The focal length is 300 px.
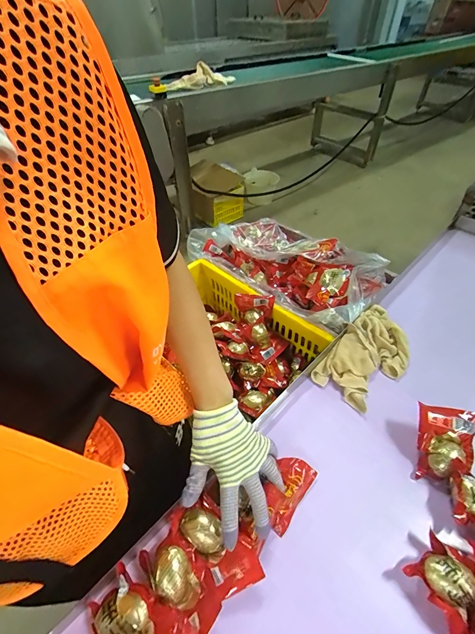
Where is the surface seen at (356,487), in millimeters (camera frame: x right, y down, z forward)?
(177, 254, 453)

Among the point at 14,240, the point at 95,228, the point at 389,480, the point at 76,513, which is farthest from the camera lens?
the point at 389,480

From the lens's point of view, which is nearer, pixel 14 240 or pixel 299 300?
pixel 14 240

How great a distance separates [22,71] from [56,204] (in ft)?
0.21

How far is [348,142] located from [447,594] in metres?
2.74

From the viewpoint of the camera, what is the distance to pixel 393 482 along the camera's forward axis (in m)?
0.45

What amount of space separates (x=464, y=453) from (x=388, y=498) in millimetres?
127

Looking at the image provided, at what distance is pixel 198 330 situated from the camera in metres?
0.40

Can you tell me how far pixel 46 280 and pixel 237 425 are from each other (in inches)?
11.97

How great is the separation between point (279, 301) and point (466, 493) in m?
0.47

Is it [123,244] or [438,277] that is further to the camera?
[438,277]

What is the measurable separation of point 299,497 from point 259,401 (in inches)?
8.55

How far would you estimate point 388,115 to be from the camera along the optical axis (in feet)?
6.98

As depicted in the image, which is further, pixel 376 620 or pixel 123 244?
pixel 376 620

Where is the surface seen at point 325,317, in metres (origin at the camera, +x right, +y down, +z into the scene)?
(0.194, 0.001, 0.674)

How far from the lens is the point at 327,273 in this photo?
763mm

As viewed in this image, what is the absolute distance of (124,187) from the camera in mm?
196

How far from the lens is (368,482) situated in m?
0.46

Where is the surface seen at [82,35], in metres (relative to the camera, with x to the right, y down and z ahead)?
(-0.086, -0.155, 0.168)

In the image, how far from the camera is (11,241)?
0.17 meters

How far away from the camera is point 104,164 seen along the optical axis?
187 millimetres

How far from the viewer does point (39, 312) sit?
18.4 centimetres

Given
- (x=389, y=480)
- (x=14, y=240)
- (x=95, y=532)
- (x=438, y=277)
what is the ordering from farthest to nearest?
(x=438, y=277) > (x=389, y=480) > (x=95, y=532) > (x=14, y=240)
